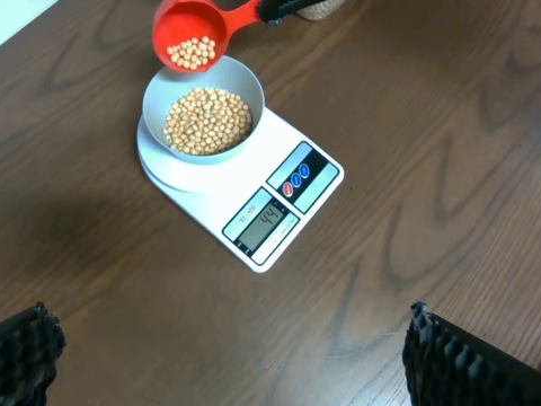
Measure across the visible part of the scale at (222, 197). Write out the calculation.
Physical size ~ 15.4 cm
Opposite edges: (188, 214), (273, 113)
Size in the image = sqrt((273 - 188)**2 + (214 - 113)**2) = 132 px
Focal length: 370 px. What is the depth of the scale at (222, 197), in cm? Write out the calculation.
Depth = focal length * physical size / size in the image = 370 * 15.4 / 132 = 43.2 cm
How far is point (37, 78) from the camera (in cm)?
48.0
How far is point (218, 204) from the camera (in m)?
0.393
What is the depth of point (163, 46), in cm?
31.6
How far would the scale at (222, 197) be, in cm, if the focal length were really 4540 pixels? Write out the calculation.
Depth = focal length * physical size / size in the image = 4540 * 15.4 / 132 = 529.7 cm
